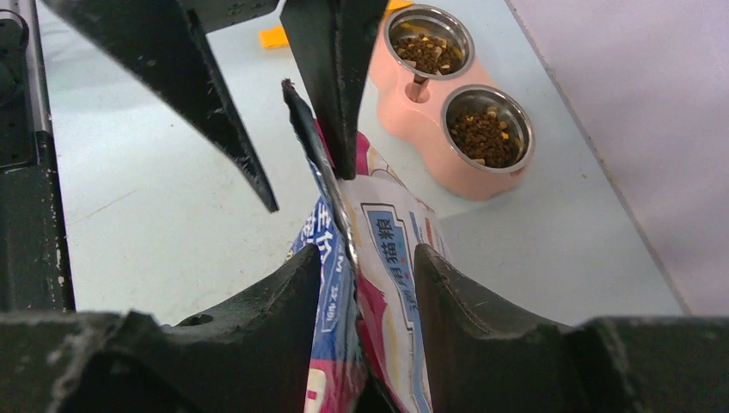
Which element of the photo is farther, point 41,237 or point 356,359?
point 41,237

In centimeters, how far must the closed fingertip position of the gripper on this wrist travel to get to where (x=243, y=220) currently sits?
31.1

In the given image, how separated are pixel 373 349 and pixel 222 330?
0.10 meters

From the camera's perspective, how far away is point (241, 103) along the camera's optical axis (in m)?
0.48

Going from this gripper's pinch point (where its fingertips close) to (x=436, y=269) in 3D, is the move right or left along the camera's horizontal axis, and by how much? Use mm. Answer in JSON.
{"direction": "right", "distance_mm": 21}

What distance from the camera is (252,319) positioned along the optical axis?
0.08 meters

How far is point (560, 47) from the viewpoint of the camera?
1.995 feet

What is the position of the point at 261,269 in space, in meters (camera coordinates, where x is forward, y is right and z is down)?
(0.411, -0.118, 0.069)

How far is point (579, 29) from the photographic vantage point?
57.1cm

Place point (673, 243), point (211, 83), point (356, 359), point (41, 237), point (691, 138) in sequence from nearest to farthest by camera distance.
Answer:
point (211, 83) < point (356, 359) < point (41, 237) < point (691, 138) < point (673, 243)

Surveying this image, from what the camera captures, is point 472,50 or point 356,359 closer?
point 356,359

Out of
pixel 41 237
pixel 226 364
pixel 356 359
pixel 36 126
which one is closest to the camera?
pixel 226 364

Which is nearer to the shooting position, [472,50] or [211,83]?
[211,83]

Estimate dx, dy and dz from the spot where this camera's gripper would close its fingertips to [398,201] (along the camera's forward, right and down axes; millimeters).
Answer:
(69, 19, -21)

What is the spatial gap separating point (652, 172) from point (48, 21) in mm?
832

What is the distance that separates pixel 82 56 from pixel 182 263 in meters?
0.30

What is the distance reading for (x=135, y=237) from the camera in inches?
15.53

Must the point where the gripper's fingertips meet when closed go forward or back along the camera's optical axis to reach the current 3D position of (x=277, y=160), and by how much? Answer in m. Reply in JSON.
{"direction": "forward", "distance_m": 0.311}

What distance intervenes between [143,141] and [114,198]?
7.5 cm

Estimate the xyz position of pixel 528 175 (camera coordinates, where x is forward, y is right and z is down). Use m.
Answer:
(0.536, 0.233, -0.045)

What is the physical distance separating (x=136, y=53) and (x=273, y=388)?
0.275ft

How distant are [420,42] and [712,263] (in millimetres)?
495

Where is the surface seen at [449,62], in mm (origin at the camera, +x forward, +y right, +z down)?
(533, 118, -209)

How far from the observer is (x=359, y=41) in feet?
0.40

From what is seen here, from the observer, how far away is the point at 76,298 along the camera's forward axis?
1.192ft

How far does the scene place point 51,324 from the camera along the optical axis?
35 mm

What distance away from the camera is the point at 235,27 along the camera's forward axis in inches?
20.36
